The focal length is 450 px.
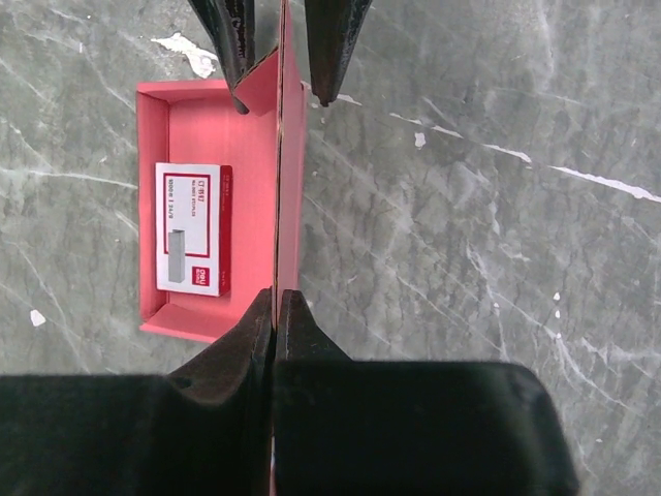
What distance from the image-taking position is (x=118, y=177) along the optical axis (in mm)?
243

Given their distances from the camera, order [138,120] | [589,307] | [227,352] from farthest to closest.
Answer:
[589,307] > [138,120] > [227,352]

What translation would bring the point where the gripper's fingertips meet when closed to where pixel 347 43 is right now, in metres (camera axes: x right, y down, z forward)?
(0.022, -0.090, 0.010)

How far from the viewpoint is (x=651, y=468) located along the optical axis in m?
0.292

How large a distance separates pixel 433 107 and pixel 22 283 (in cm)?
25.5

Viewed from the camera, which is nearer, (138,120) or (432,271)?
(138,120)

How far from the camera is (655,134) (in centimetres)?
25.8

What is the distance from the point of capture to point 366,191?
0.253m

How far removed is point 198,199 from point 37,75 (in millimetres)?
116

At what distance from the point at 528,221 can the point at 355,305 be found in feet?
0.357

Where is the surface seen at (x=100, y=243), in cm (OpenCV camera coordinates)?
(-13.2, -0.3, 24.8)

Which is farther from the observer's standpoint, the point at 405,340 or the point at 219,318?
the point at 405,340

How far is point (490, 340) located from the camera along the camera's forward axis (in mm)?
272

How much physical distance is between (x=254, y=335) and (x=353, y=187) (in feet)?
0.535

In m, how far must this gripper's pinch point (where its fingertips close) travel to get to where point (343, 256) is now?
0.113

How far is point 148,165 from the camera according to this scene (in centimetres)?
22.7

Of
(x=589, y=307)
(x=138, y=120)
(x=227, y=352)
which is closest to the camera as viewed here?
(x=227, y=352)

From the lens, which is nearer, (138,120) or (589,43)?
(138,120)

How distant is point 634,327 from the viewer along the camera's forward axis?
27.6 centimetres

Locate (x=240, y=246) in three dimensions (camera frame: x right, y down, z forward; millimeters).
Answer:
(-49, -1, 240)

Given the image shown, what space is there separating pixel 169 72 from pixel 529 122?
19.8cm

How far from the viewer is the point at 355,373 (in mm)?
34

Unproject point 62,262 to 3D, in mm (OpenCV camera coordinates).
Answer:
(-155, 9, 248)

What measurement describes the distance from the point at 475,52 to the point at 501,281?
12.8cm

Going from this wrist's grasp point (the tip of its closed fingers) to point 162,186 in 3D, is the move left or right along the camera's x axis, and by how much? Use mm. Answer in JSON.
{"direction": "left", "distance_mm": 70}

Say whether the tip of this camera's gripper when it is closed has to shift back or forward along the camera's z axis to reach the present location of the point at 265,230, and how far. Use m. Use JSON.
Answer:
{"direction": "forward", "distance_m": 0.088}

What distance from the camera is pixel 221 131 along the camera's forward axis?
0.231m
